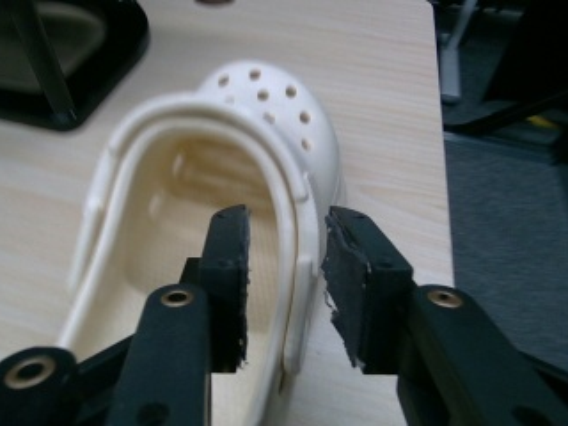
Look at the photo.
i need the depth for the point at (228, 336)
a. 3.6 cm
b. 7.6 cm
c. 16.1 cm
b

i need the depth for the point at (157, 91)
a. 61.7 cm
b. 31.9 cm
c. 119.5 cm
b

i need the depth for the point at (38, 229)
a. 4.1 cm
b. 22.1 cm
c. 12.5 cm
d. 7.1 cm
b

